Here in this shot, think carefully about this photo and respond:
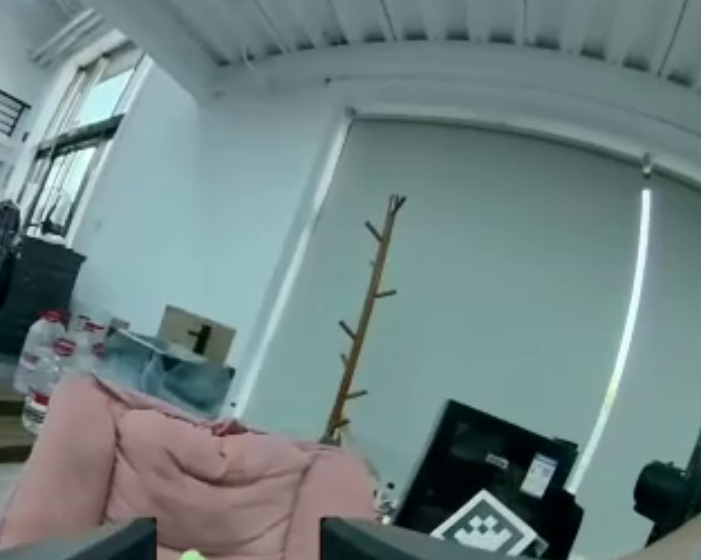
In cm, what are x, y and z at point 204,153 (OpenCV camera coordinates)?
(-98.5, -96.1, 229.9)

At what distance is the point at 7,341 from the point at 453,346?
8.869 feet

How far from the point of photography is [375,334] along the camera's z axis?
177.1 cm

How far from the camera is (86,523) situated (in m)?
0.28

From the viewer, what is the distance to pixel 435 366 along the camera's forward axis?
165.9 centimetres

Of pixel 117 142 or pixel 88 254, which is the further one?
pixel 117 142

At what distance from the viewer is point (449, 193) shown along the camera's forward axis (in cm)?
193.6

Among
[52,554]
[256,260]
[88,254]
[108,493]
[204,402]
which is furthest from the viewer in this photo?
[88,254]

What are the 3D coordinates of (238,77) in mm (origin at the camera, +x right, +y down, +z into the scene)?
(-726, -1557, 2365)

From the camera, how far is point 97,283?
7.303 ft

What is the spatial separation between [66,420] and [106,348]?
1.27m

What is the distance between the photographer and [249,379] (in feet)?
5.89

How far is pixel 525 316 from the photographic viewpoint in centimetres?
164.7

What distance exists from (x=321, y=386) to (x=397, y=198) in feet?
3.27

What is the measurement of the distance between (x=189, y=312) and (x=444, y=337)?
143.5cm

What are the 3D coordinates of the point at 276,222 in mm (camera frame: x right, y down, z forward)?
(-404, -333, 1925)

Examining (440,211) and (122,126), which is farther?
(122,126)

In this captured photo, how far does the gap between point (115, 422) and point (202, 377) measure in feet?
3.51

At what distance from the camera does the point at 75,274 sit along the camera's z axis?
1.90 metres

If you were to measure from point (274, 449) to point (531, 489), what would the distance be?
2.371ft

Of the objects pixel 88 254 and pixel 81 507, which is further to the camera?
pixel 88 254

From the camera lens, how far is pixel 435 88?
1.96 m

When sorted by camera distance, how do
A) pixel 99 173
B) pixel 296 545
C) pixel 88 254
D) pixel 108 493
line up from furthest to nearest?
1. pixel 99 173
2. pixel 88 254
3. pixel 296 545
4. pixel 108 493
